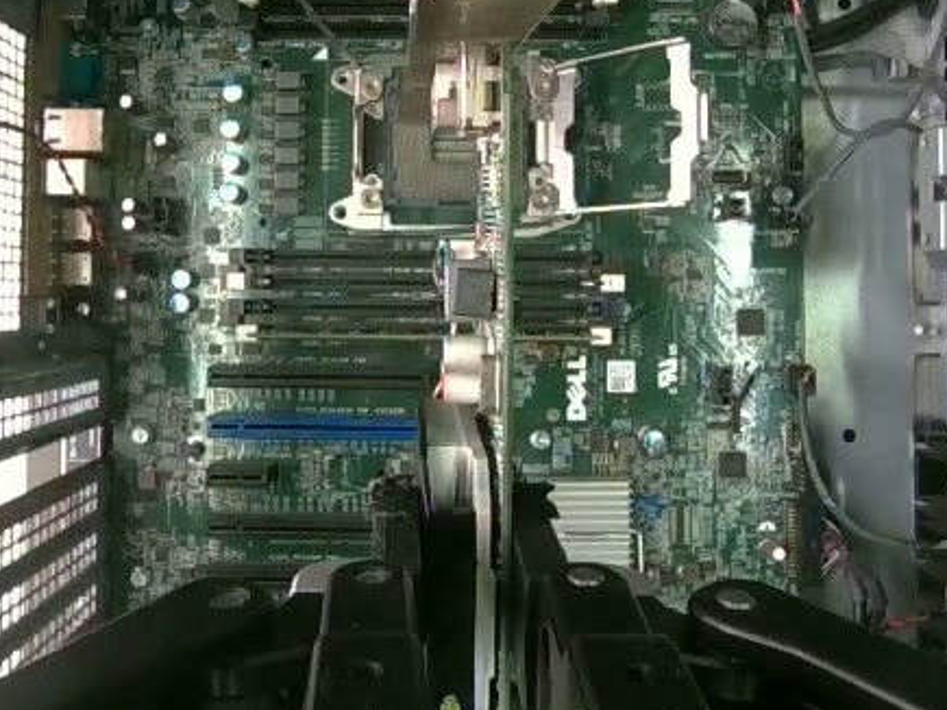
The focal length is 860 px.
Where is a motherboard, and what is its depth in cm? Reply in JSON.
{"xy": [294, 229], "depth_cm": 35.6}
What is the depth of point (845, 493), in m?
0.358
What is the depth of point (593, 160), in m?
0.354
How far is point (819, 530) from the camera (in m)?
0.343
